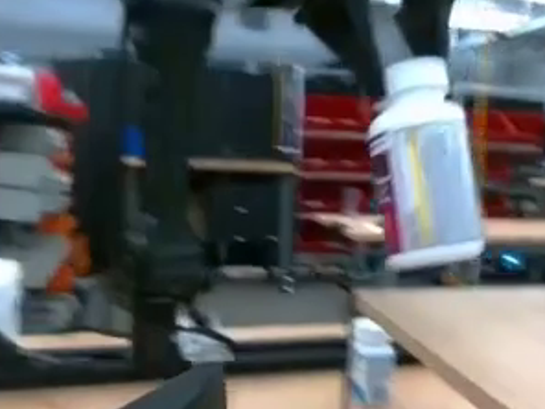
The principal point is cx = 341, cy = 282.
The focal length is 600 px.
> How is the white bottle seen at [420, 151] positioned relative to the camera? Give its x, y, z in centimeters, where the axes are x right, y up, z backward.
4.9, 8.2, -37.5
